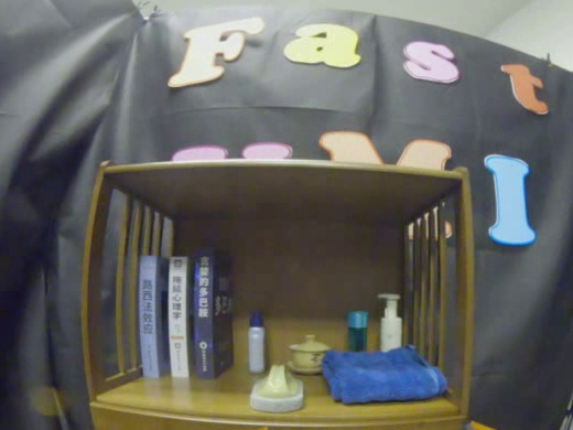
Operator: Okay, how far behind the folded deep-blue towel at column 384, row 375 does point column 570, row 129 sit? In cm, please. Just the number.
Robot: 51.2
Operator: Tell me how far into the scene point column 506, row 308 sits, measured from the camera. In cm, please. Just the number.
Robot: 77.9
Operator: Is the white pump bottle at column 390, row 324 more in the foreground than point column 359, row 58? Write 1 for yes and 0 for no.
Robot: 1
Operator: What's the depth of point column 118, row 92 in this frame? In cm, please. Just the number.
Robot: 101.5
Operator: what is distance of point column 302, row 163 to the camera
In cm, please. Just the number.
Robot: 50.9
